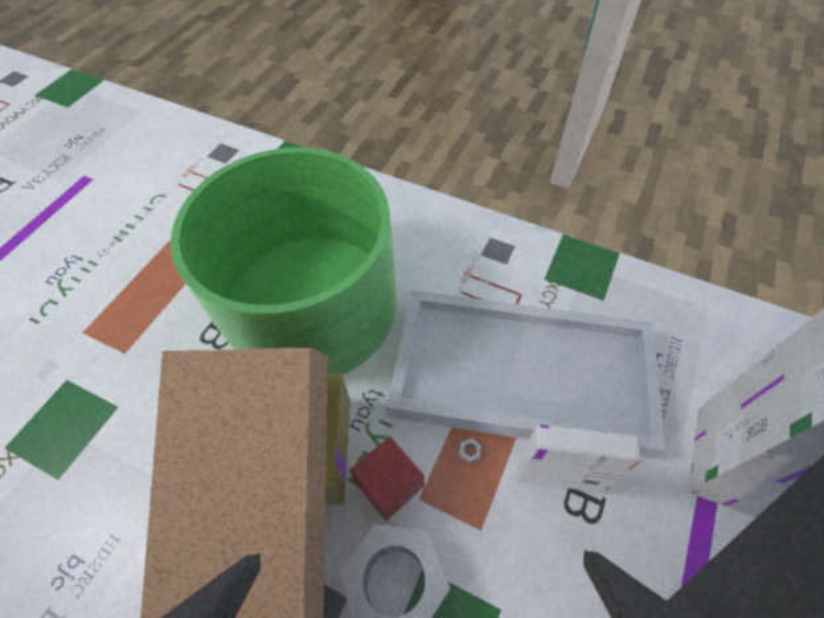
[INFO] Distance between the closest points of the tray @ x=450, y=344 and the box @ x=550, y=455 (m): 0.010
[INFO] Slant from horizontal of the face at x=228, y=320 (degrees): 89
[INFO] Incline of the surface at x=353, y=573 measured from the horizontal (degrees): 0
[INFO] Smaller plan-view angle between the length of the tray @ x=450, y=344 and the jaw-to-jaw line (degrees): 10
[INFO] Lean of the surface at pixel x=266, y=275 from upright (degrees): 90
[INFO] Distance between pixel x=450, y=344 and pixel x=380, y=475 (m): 0.082
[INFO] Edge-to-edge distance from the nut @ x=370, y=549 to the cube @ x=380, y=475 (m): 0.004
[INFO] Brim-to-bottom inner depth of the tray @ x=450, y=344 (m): 0.008
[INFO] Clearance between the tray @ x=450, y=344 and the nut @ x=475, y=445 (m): 0.006
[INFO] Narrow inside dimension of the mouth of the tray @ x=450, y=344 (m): 0.057
